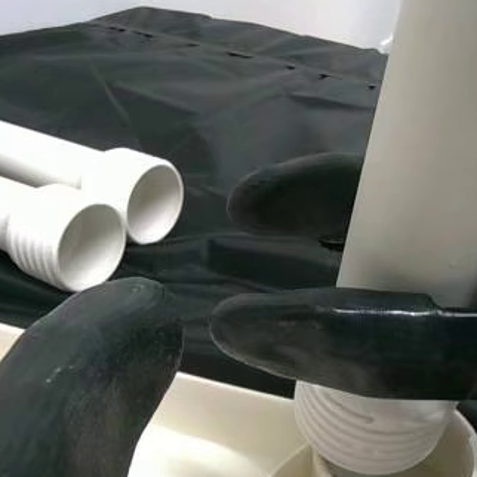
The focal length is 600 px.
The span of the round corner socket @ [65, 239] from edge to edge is 52 mm.
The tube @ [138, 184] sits 297 mm from the camera.
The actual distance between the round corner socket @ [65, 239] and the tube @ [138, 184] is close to 51 mm.
